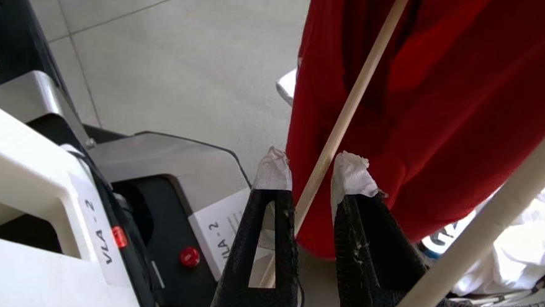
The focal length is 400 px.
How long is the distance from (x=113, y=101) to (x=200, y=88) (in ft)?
0.684

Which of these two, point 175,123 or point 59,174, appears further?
point 175,123

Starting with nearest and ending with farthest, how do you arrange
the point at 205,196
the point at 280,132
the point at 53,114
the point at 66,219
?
the point at 66,219 → the point at 53,114 → the point at 205,196 → the point at 280,132

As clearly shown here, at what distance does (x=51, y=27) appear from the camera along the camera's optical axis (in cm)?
107.0

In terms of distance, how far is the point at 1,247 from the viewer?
20.3cm

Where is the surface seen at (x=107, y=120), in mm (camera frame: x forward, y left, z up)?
(949, 386, 76)

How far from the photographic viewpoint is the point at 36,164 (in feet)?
0.957

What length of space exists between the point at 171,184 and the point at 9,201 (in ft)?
1.046

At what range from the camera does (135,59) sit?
1013 millimetres

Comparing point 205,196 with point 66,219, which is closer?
point 66,219

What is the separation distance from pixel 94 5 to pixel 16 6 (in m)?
0.710

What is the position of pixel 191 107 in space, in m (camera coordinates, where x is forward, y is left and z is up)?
(0.950, 0.188, 0.106)

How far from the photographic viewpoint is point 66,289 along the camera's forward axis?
0.244 m

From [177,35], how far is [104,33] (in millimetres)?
191

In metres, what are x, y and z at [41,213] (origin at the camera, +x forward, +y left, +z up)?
(0.327, 0.189, -0.049)

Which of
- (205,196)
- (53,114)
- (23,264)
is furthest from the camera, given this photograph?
(205,196)

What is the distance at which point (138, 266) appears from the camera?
0.381m

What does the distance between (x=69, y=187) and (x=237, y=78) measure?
2.252 ft

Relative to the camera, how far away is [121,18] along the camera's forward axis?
1066mm

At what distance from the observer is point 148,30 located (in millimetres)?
1047

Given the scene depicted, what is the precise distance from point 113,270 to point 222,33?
31.77 inches

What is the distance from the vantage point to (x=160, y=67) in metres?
1.000

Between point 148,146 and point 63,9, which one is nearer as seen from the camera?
point 148,146
